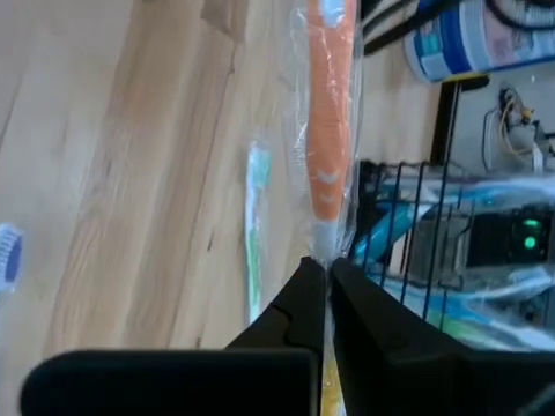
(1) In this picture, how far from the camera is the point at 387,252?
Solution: 36.5 centimetres.
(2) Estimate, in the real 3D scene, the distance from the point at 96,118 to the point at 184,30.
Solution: 8.9 centimetres.
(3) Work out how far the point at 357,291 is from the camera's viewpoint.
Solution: 8.1 centimetres.
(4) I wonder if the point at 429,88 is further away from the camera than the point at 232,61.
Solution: Yes.
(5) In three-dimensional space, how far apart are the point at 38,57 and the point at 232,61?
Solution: 13.0 centimetres.
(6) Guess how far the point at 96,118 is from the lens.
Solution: 22.9 centimetres.
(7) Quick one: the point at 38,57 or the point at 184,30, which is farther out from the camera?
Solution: The point at 184,30.
